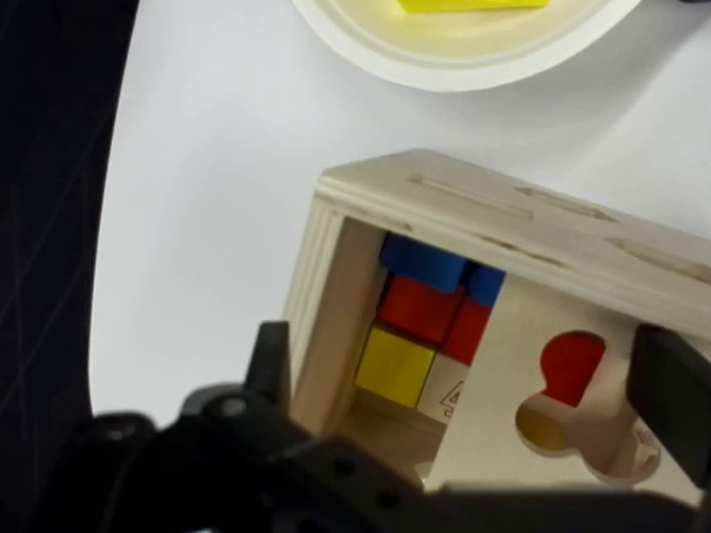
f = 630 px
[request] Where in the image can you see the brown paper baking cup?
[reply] I can't answer that: there isn't a brown paper baking cup in the photo.
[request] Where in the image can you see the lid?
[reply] (481, 428)
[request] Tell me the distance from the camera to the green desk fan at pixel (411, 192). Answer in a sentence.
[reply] This photo doesn't show any green desk fan.
